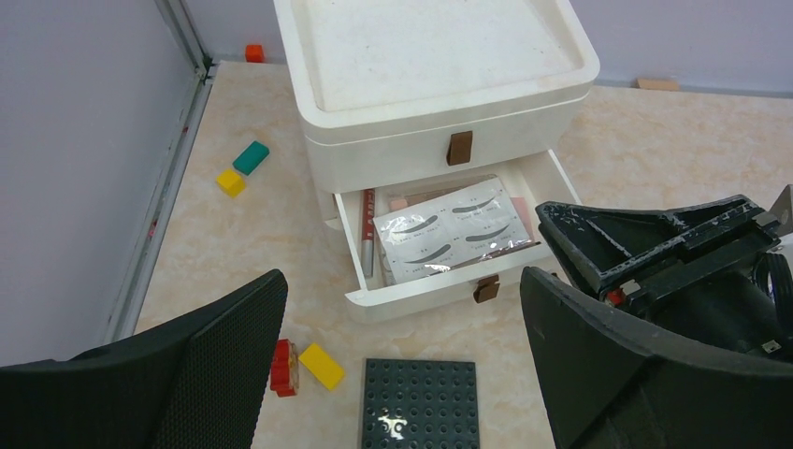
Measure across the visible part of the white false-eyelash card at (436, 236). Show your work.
Physical size ≈ 15.2 cm
Edge pixels: (385, 254), (515, 210)
Apparent size = √((515 - 385)² + (254 - 210)²) = 137 px
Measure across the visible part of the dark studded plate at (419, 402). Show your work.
Physical size ≈ 12.7 cm
Edge pixels: (363, 403), (477, 403)
Apparent size = 477 - 363 = 114 px
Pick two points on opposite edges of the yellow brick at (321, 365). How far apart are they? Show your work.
Physical size ≈ 5.3 cm
Edge pixels: (305, 349), (339, 383)
Apparent size = √((339 - 305)² + (383 - 349)²) = 48 px
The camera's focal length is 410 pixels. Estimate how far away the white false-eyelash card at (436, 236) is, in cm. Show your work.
Distance = focal length × physical size / apparent size = 410 × 15.2 / 137 = 45.5 cm
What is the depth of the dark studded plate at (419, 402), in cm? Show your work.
Distance = focal length × physical size / apparent size = 410 × 12.7 / 114 = 45.7 cm
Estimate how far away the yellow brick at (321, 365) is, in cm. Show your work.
Distance = focal length × physical size / apparent size = 410 × 5.3 / 48 = 45.3 cm
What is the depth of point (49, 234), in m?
0.419
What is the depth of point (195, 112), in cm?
66.5
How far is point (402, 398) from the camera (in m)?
0.446
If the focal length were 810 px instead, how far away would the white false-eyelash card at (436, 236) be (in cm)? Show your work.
Distance = focal length × physical size / apparent size = 810 × 15.2 / 137 = 89.9 cm
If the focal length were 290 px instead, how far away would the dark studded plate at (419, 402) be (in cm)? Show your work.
Distance = focal length × physical size / apparent size = 290 × 12.7 / 114 = 32.3 cm
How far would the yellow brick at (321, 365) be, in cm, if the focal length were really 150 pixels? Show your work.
Distance = focal length × physical size / apparent size = 150 × 5.3 / 48 = 16.6 cm
